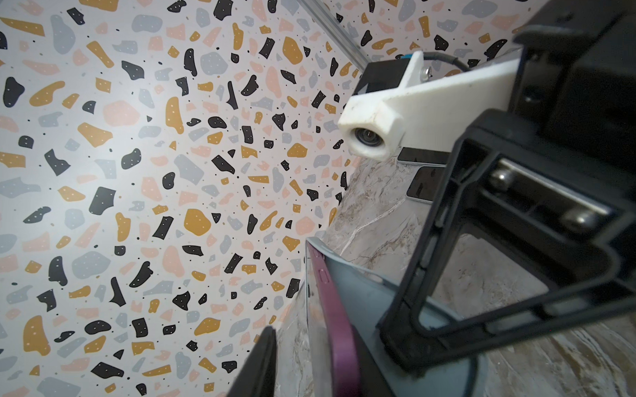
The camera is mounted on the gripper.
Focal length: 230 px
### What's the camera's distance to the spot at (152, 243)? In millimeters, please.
Its depth is about 517 mm.

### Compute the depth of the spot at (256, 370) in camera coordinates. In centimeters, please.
Around 6.7 cm.

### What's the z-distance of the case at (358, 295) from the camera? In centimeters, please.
I'd say 11.0 cm.

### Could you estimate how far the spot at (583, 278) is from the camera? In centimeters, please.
Looks like 7.0 cm.

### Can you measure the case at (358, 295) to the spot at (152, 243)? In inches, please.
Approximately 22.6 in.

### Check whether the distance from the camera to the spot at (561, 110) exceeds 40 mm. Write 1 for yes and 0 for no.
1

